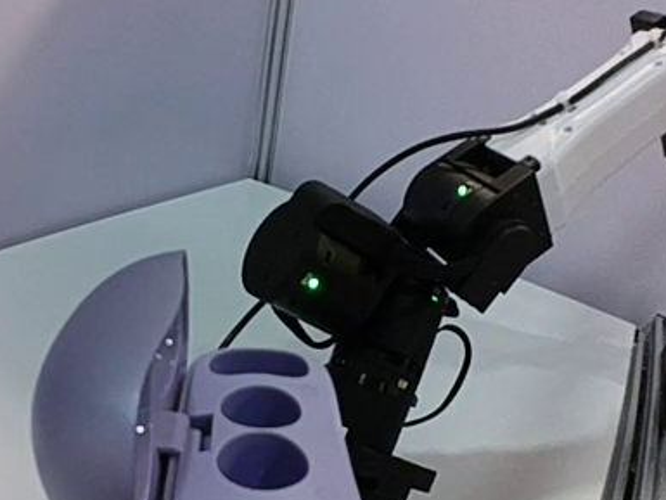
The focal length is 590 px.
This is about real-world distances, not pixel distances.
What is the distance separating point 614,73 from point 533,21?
49.4cm

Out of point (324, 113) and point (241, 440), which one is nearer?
point (241, 440)

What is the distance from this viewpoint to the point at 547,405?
0.558 metres

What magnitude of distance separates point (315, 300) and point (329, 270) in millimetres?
17

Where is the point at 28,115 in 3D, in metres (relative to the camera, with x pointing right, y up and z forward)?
(-0.362, 0.165, 0.629)

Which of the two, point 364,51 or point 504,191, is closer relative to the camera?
point 504,191

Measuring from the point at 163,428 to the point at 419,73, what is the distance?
0.898 metres

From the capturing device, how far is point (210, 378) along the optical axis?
3.76 inches

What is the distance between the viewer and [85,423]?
7.1cm

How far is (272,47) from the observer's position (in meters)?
1.001

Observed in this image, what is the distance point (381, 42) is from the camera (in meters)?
0.923

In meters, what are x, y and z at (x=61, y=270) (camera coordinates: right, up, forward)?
(-0.311, -0.024, 0.627)

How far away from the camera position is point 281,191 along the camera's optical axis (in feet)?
3.368

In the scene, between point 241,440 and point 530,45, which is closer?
point 241,440

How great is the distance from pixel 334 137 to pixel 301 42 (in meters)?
0.180

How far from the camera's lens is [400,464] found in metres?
0.300

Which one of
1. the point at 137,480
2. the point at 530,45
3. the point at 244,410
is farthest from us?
the point at 530,45

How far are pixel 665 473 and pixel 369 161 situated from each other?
68.1 cm

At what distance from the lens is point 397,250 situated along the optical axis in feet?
1.044

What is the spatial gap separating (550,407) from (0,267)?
2.040 ft

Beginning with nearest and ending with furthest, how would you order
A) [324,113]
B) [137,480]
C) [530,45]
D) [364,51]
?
[137,480]
[530,45]
[364,51]
[324,113]

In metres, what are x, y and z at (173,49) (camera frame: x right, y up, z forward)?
(-0.227, 0.295, 0.804)

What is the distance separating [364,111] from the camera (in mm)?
972
